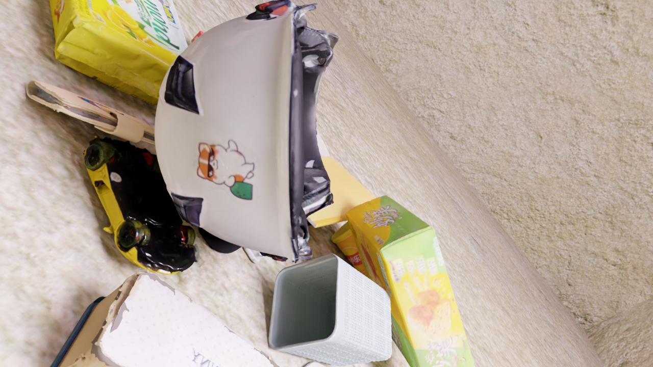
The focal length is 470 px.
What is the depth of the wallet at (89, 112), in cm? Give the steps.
Edges: (26, 87), (154, 138)
True size ≈ 13.0 cm
Size in pixels = √((154 − 26)² + (138 − 87)²) = 138 px
Distance = focal length × true size ÷ size in pixels = 470 × 13.0 ÷ 138 = 44.3 cm
